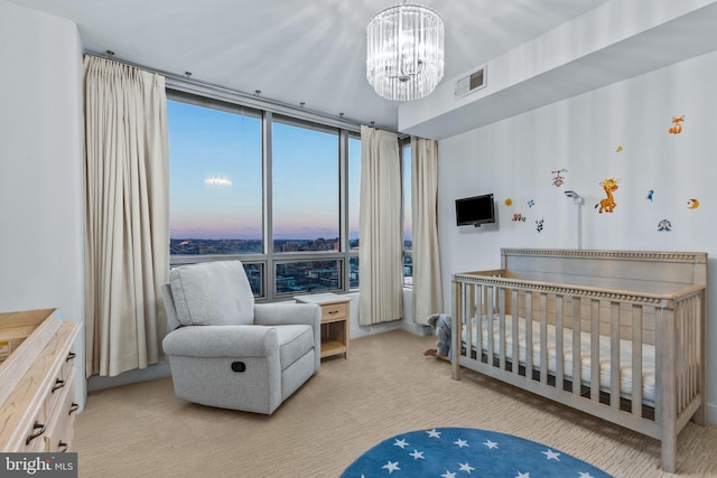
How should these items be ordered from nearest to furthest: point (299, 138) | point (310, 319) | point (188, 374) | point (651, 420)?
1. point (651, 420)
2. point (188, 374)
3. point (310, 319)
4. point (299, 138)

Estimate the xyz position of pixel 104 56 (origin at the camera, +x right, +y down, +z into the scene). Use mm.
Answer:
(-1860, -1339, 2631)

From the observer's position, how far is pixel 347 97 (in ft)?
11.1

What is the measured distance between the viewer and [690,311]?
6.36 ft

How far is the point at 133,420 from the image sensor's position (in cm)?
221

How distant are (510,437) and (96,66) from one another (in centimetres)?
363

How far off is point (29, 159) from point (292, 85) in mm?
1918

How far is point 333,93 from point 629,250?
267 centimetres

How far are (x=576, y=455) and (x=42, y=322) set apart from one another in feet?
8.17

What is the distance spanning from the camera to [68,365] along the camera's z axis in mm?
1399

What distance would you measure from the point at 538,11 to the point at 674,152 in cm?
125

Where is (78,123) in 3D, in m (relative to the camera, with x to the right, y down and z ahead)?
(-1.82, -0.75, 2.34)

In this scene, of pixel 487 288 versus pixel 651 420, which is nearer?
pixel 651 420

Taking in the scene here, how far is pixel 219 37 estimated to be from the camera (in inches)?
95.0

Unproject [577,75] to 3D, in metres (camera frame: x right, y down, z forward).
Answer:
(1.49, -1.12, 2.45)

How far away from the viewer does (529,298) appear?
2.32m

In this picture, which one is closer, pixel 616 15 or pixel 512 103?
pixel 616 15

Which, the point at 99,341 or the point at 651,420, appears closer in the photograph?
the point at 651,420

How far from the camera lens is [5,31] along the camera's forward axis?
81.9 inches

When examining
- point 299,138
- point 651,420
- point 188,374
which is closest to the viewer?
point 651,420

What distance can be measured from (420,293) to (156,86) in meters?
3.17

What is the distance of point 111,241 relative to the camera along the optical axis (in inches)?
101

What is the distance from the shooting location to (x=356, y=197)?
4.21 m
